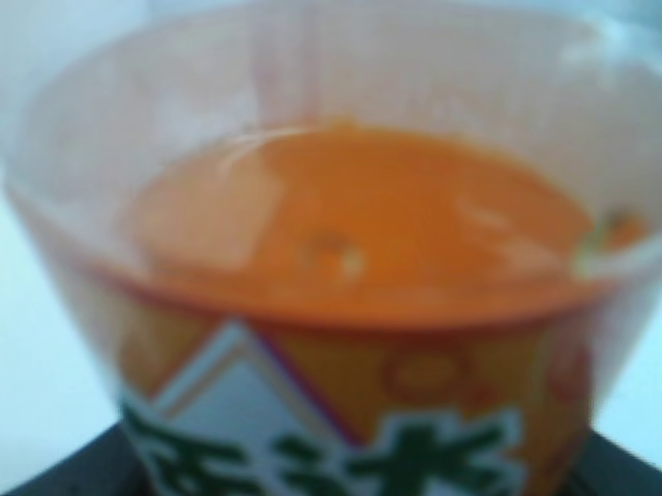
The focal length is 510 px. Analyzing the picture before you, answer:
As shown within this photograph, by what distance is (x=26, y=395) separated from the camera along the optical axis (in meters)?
0.198

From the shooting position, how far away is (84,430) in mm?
184

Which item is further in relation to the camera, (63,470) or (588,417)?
(588,417)

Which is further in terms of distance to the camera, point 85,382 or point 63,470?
point 85,382

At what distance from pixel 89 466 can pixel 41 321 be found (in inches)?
6.91

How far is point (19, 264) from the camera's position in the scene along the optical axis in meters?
0.252

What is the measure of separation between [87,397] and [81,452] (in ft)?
0.434

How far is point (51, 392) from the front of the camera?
0.197 metres

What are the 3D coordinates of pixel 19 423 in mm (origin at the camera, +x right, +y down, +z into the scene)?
(-116, 71, 190)

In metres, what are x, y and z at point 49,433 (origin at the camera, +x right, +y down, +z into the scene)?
(-0.102, 0.073, 0.186)

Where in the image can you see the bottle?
(342, 258)

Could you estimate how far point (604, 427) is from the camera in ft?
0.587

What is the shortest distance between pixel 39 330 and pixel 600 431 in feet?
0.731

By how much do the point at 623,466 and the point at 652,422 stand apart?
13.4 cm

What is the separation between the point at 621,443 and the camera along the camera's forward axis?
173mm

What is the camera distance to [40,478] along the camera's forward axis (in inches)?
2.77

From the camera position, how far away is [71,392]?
0.643ft
